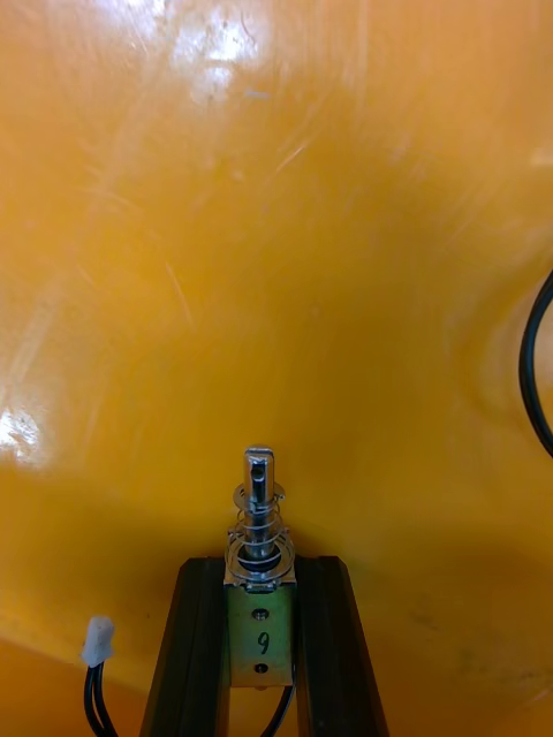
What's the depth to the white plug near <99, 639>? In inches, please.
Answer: About 4.4 in.
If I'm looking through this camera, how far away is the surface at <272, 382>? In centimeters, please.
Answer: About 8.6 cm.
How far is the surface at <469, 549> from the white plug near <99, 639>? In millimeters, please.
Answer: About 92 mm.
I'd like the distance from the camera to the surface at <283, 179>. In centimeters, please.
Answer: About 7.2 cm.
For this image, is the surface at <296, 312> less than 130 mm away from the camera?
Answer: Yes.
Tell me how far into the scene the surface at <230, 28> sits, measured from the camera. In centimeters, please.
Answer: About 6.4 cm.
